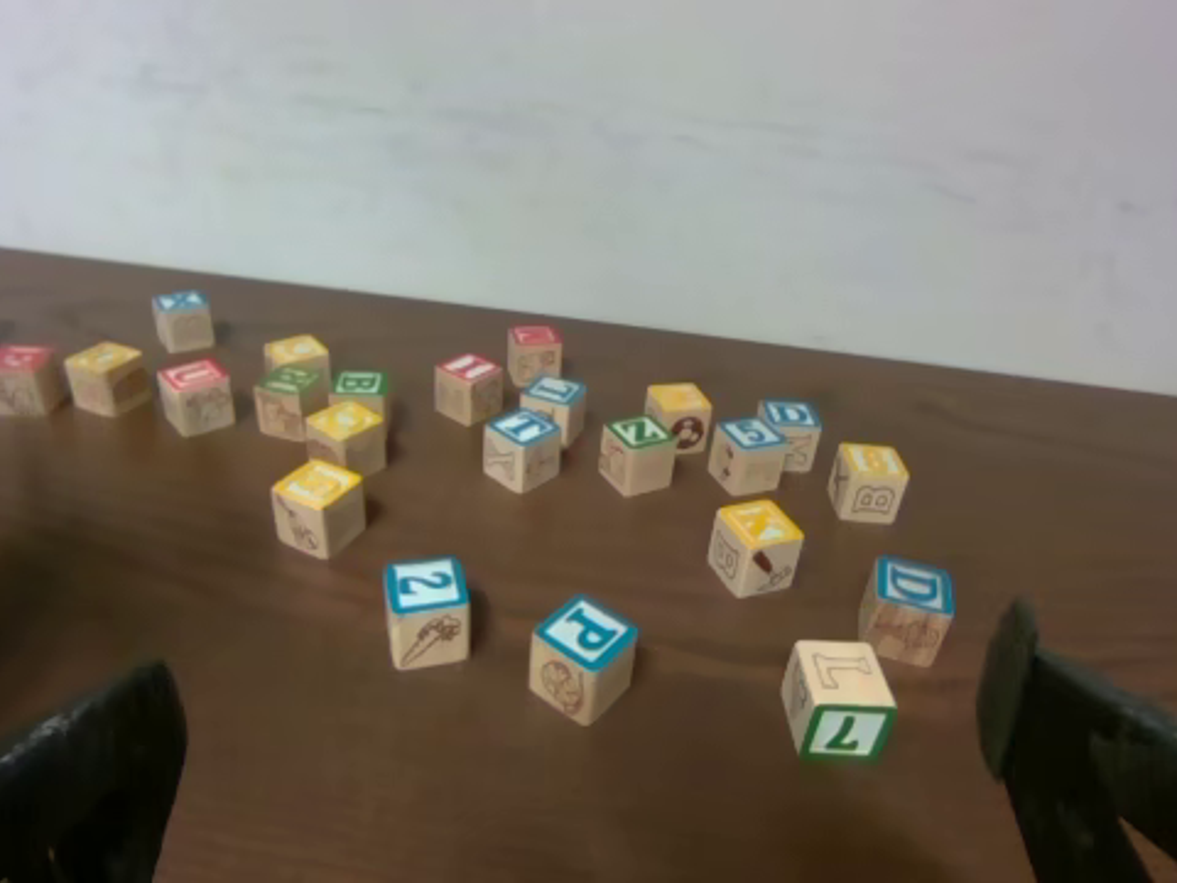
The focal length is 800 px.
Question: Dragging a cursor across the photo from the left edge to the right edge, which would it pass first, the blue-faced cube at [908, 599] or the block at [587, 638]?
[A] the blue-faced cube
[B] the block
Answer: [B]

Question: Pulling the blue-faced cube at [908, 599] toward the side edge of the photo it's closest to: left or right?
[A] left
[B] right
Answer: [B]

